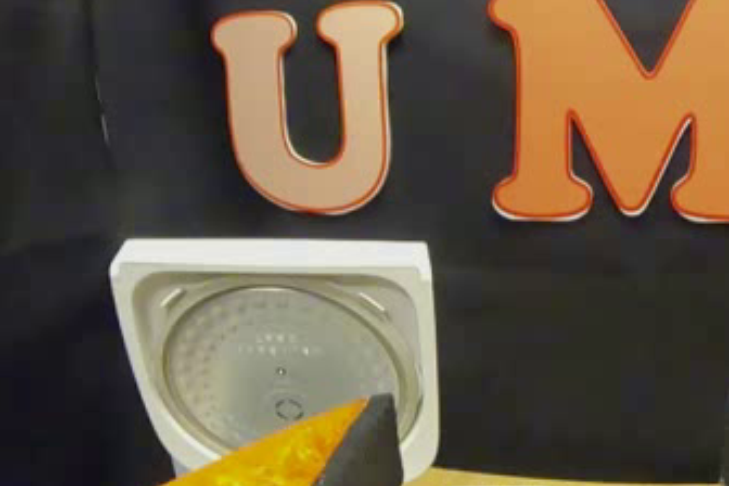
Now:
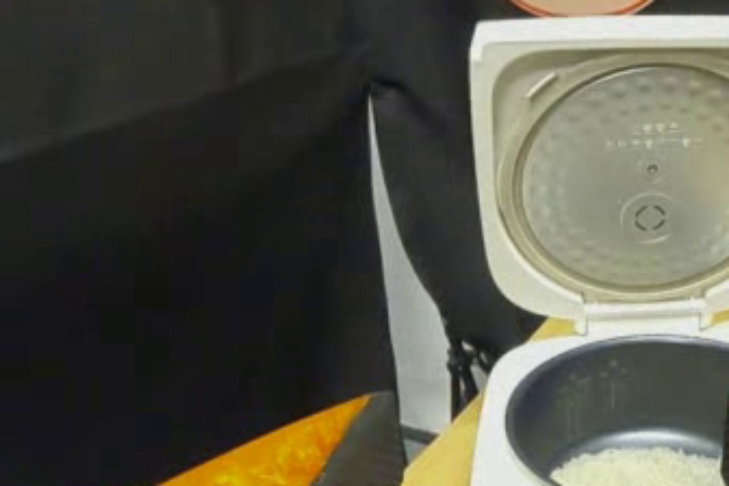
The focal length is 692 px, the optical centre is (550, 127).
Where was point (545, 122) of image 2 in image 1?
[180, 330]
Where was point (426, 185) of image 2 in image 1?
hidden
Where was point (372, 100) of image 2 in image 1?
hidden
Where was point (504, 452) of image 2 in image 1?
out of view
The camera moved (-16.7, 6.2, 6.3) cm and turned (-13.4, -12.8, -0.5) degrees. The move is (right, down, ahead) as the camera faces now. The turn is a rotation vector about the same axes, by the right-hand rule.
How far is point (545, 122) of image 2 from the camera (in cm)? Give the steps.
Match in image 1: (180, 330)
Lens distortion: too large to triangulate
Depth by eye: about 47.4 cm
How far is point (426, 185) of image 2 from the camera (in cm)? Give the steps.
Match in image 1: hidden, so can't triangulate
Depth by eye: about 115.7 cm
